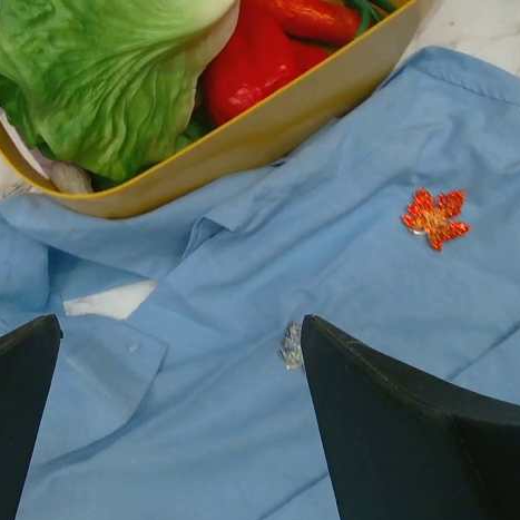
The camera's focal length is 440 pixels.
**As the camera sees it, are both 'the gripper isn't right of the red ornament' and 'the red ornament isn't left of the gripper' true?**
yes

**In photo terms, if a rope tied to the red ornament is pulled rightwards, does the red ornament move toward the centre or away from the centre?**
away from the centre

